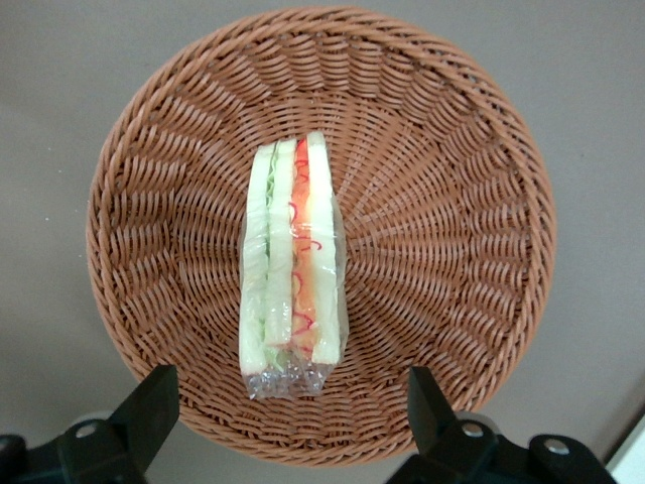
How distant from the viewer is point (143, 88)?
0.742ft

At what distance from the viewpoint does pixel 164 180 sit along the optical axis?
0.876 feet

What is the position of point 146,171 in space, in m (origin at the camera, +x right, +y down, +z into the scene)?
(-0.116, -0.049, 0.253)

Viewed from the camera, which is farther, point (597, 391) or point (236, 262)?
point (597, 391)

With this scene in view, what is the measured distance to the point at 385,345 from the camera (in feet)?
0.967

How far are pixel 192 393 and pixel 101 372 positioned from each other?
10.3 centimetres

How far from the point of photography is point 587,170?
0.932 ft

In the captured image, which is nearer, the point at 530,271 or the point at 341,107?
the point at 530,271

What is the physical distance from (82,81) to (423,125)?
24.5 cm

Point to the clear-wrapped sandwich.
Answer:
(291, 263)

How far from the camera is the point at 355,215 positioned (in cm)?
27.5

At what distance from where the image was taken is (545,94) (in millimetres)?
275

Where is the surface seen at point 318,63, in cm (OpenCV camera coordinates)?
(-0.4, -11.5, 24.4)

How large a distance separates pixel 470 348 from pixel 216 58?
0.247m

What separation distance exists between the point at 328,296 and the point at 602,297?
0.792 feet

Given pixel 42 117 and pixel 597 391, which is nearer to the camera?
pixel 42 117

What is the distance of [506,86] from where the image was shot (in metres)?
0.274

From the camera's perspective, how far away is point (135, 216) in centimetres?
25.9

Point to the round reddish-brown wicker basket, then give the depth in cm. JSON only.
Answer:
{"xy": [455, 232], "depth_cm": 28.0}
